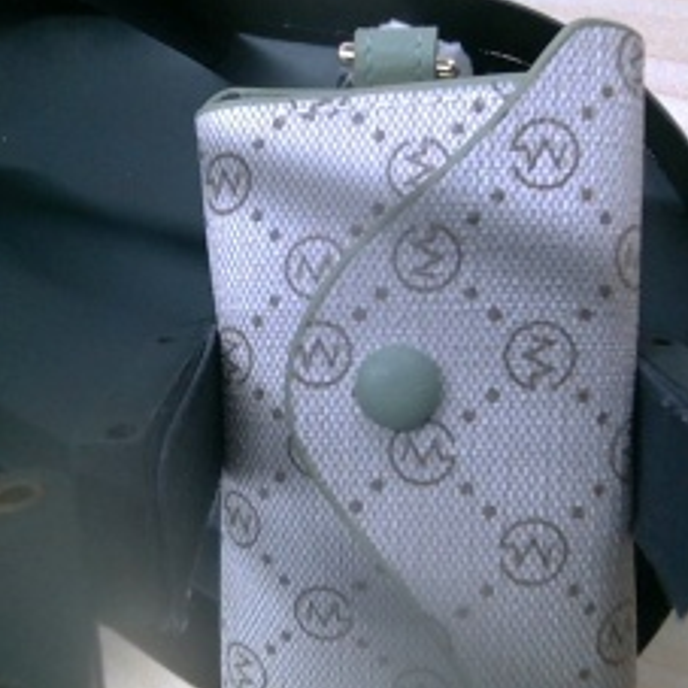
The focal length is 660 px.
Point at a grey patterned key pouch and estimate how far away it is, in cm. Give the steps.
Location: (422, 204)
Endpoints: (225, 356), (634, 356)
Apparent span = 634 - 225 = 409 px
True span: about 5.1 cm
Depth = focal length * true span / apparent span = 660 * 5.1 / 409 = 8.2 cm
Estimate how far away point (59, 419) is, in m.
0.202
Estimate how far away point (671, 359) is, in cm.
8.4
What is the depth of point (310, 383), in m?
0.082
